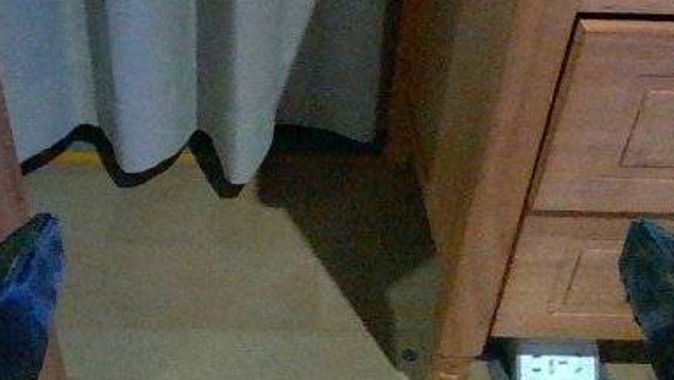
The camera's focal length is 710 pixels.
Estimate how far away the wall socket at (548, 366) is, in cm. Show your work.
Actual span ≈ 8.2 cm
Edge pixels: (512, 366), (599, 366)
Span in pixels = 599 − 512 = 87 px
Depth = focal length × actual span / span in pixels = 710 × 8.2 / 87 = 66.9 cm
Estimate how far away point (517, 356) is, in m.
0.659
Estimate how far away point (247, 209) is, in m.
0.884
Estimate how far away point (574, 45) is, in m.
0.424
